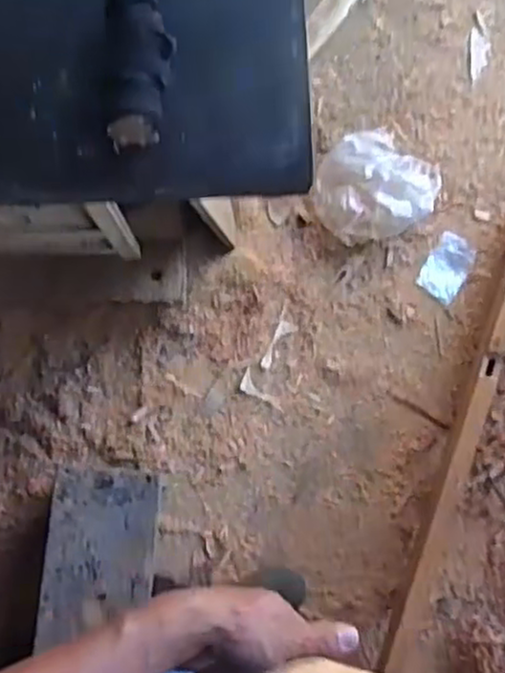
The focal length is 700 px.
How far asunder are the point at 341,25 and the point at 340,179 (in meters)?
0.361

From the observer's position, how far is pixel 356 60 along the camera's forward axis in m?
1.513

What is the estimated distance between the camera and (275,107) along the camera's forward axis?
536 millimetres

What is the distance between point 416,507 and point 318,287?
0.465m

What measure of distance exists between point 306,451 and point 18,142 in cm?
94.3

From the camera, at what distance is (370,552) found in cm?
131.9

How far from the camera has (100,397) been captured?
1.343 meters

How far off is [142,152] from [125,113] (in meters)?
0.030

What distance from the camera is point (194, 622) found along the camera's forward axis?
44.2 cm

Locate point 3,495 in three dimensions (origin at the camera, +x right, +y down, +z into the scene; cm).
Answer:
(-47.8, 30.6, 129.9)

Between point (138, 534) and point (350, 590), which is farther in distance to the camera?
point (350, 590)

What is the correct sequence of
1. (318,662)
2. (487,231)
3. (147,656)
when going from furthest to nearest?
1. (487,231)
2. (318,662)
3. (147,656)

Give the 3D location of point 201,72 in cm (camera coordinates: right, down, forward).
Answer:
(-4.0, -19.8, 53.7)

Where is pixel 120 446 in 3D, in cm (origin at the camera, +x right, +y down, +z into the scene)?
(-25.4, 21.2, 131.4)

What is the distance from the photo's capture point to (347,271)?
142.8 centimetres

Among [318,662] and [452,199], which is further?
[452,199]

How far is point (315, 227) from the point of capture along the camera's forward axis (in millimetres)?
1434

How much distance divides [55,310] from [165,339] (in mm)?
219

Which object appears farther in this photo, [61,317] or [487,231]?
[487,231]

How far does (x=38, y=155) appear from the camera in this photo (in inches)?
20.73

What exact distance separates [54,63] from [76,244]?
594 millimetres

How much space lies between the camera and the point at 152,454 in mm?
1318

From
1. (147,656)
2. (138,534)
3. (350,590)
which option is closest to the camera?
(147,656)
